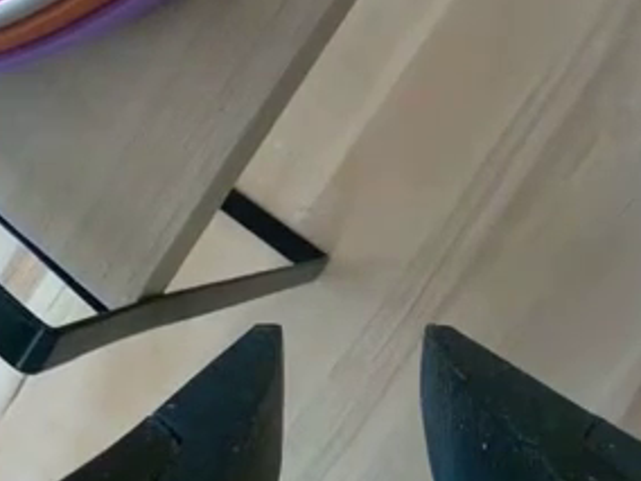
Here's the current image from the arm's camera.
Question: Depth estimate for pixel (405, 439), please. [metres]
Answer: 0.291 meters

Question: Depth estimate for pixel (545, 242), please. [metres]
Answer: 0.279 meters

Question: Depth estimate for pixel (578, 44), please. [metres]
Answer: 0.277 meters

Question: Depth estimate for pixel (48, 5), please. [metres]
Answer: 0.121 meters

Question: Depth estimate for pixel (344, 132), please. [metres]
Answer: 0.300 meters

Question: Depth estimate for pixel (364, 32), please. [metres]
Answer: 0.299 meters

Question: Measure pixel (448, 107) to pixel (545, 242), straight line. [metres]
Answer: 0.064 meters

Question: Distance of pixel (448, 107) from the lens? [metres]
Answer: 0.290 meters

